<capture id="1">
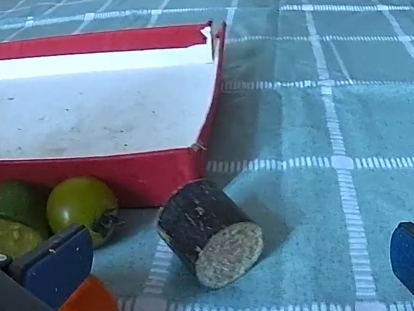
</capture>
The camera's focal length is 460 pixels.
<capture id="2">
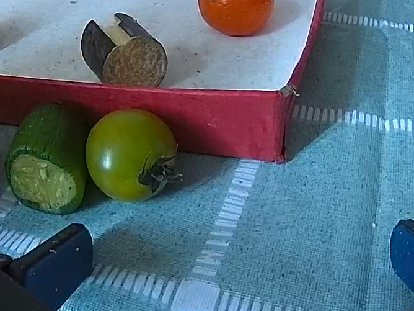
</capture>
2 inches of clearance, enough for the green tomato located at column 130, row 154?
Yep.
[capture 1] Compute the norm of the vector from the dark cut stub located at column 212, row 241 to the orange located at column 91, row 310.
2.1 inches.
